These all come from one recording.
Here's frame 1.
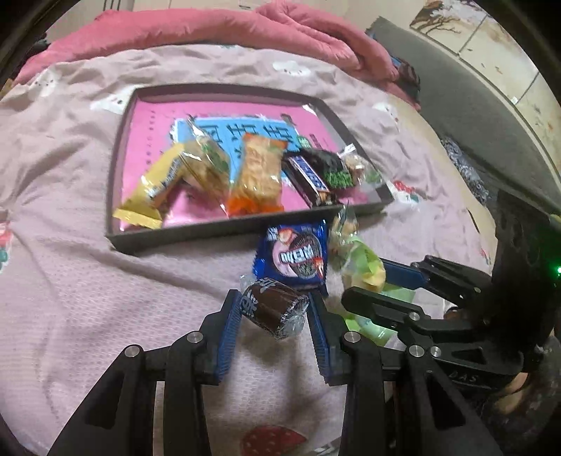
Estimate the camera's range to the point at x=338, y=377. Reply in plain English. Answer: The camera sees the point at x=338, y=377 at a depth of 2.5 in.
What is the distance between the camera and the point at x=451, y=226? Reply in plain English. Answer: The camera is separated from the point at x=451, y=226 by 12.7 in.
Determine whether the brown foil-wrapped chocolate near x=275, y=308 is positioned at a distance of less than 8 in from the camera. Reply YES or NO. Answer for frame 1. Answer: YES.
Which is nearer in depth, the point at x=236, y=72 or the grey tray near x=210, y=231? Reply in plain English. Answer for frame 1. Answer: The point at x=236, y=72 and the grey tray near x=210, y=231 differ in depth, and the closer of them is the grey tray near x=210, y=231.
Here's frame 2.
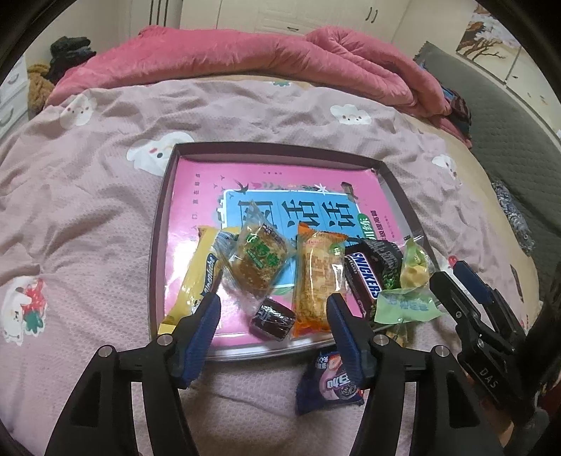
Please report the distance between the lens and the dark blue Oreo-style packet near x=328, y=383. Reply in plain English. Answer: The range from the camera to the dark blue Oreo-style packet near x=328, y=383 is 5.2 in.
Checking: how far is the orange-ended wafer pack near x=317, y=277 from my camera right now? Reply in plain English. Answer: The orange-ended wafer pack near x=317, y=277 sits 7.0 in from the camera.
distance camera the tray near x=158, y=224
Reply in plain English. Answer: The depth of the tray near x=158, y=224 is 6.8 in.
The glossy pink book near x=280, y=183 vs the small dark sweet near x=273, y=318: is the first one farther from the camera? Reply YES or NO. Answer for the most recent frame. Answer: YES.
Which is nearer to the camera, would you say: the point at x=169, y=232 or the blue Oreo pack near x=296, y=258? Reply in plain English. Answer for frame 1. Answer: Looking at the point at x=169, y=232 and the blue Oreo pack near x=296, y=258, the camera sits closer to the point at x=169, y=232.
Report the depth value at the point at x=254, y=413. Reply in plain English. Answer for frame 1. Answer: The distance between the lens and the point at x=254, y=413 is 4.7 in.
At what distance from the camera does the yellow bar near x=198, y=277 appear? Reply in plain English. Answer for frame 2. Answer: The yellow bar near x=198, y=277 is at a depth of 5.8 in.
